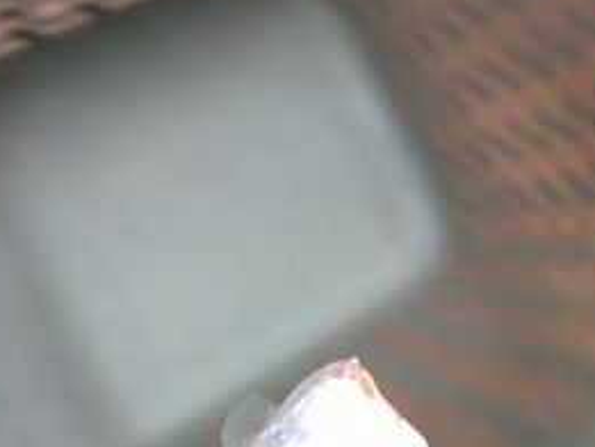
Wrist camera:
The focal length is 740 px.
Q: distance between pixel (185, 231) and pixel (190, 71) in centimeters? Roughly is fine.
About 9 cm.

Check whether pixel (324, 7) lies at a greater depth than pixel (416, 318). Reply YES or NO.
YES.

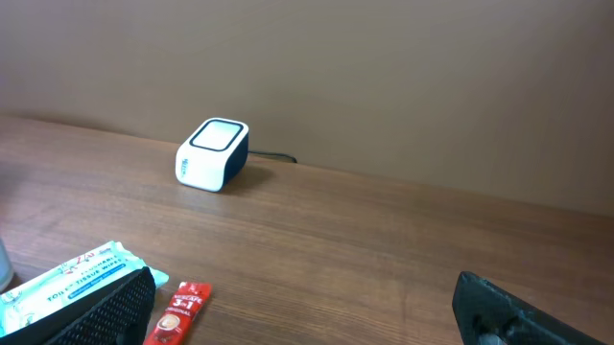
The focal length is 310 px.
Q: distance between pixel (143, 245) and pixel (545, 303) in centimeters? Roughly is fine.
About 48 cm.

Check whether pixel (82, 75) lies at a greater depth than pixel (525, 254). Reply YES or NO.
YES.

